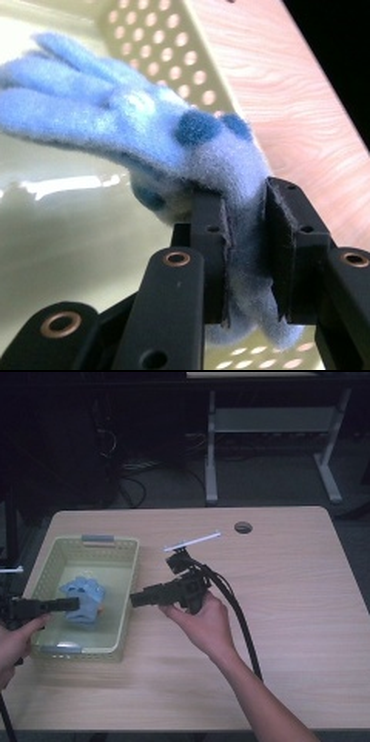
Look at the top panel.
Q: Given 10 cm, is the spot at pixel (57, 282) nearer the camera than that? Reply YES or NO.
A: NO.
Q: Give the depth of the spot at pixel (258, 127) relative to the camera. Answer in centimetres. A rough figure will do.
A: Approximately 38 cm.
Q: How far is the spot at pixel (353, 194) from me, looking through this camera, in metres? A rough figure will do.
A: Approximately 0.48 m.
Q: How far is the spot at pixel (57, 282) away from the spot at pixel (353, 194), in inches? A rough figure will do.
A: Approximately 17 in.
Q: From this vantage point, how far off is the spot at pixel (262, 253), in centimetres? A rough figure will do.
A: Approximately 9 cm.
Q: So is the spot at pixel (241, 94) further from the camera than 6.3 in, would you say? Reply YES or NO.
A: YES.
